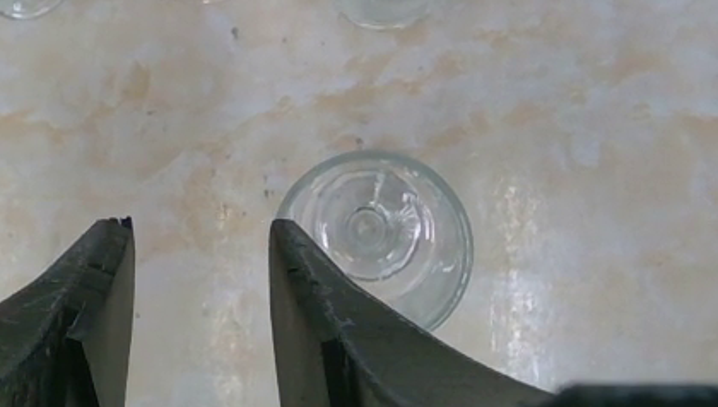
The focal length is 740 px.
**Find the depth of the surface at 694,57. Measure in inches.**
14.6

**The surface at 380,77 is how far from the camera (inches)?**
14.6

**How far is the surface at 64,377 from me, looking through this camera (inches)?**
3.1

